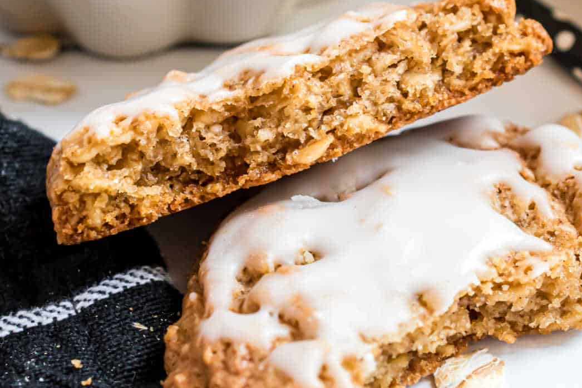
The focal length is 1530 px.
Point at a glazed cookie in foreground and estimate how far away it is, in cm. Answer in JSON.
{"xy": [284, 108], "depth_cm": 24.1}
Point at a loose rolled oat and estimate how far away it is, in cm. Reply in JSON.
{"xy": [469, 377], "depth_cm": 23.7}
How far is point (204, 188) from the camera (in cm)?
24.4
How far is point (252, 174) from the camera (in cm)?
24.3
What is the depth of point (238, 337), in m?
0.224
